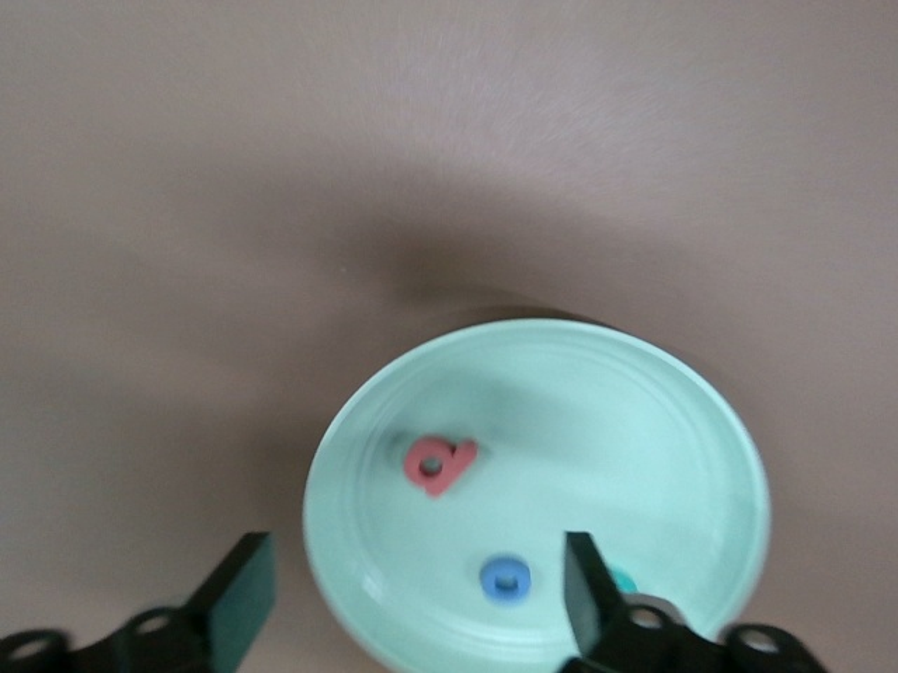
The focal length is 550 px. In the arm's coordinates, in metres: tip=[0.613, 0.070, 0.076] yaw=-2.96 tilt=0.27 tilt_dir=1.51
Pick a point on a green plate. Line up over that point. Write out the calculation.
Green plate: pixel (604, 438)
Spot straight below the gripper: (441, 422)
Error right in the picture ≈ 0.071 m
Error up in the picture ≈ -0.007 m
Picture right, in the arm's axes = (cos(yaw), sin(yaw)) = (cos(-2.96), sin(-2.96)) = (-0.984, -0.181)
Picture up, in the arm's axes = (-sin(yaw), cos(yaw)) = (0.181, -0.984)
Move = error right * picture right + error up * picture up = 0.071 * (-0.984, -0.181) + (-0.007) * (0.181, -0.984) = (-0.071, -0.006) m
Target = tip + move = (0.613, 0.070) + (-0.071, -0.006) = (0.542, 0.064) m
Length of the move = sqrt((-0.071)^2 + (-0.006)^2) = 0.071 m
Already lined up (within 0.02 m)? 0.071 >= 0.02, so no
